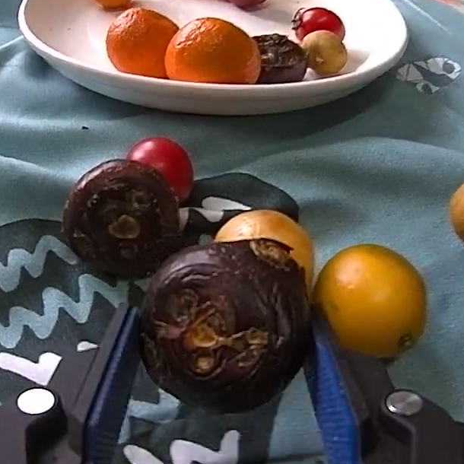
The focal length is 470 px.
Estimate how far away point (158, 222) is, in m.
0.16
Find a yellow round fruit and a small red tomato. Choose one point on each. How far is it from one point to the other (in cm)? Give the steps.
Yellow round fruit: pixel (368, 290), depth ≈ 13.8 cm
Small red tomato: pixel (165, 156), depth ≈ 18.6 cm
Gap in the image plane ≈ 8.1 cm
Depth gap = 18.6 - 13.8 = 4.8 cm
Total distance = √(gap in the image plane² + depth gap²) = √(8.1² + 4.8²) = 9.4 cm
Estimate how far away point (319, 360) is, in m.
0.10
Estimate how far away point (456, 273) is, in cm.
18.0
